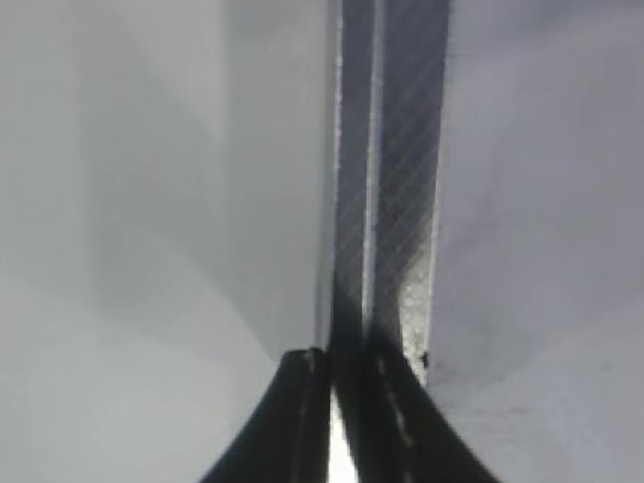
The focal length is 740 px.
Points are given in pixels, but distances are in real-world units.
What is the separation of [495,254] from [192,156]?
4.9cm

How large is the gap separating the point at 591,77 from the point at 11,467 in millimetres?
114

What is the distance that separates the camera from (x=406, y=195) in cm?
11.0

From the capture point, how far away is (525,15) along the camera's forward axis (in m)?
0.10

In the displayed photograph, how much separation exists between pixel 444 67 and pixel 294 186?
1.11 inches

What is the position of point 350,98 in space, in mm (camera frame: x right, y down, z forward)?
(4, -21, 106)

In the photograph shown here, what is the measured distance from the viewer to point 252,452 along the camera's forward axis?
0.09 metres

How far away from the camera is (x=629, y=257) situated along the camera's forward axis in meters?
0.12

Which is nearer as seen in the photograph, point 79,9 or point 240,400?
point 79,9

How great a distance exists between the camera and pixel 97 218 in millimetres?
116

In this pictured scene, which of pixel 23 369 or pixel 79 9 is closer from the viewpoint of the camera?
pixel 79 9

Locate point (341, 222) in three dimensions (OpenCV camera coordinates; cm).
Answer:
(0.3, -0.3, 11.2)

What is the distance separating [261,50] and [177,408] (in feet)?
0.21

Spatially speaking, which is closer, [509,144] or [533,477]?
[509,144]

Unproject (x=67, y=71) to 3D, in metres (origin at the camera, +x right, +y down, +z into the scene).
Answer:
(-0.037, -0.025, 0.108)

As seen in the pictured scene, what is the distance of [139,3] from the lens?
0.343 ft

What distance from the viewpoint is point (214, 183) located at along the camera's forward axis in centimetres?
11.4

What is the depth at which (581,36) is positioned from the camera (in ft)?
0.34

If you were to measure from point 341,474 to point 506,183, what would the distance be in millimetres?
57

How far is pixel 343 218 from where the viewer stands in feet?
0.37

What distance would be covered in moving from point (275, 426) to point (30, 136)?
0.06 m
